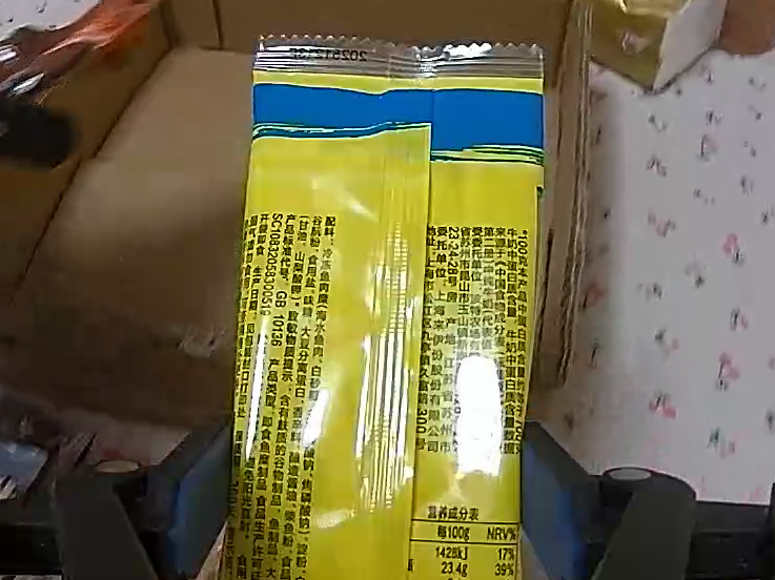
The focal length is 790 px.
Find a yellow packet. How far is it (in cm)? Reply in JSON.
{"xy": [487, 90], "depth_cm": 15.3}
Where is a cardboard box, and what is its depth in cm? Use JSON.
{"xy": [89, 280], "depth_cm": 35.0}
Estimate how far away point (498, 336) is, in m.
0.139
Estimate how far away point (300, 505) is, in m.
0.129
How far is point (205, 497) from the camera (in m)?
0.113
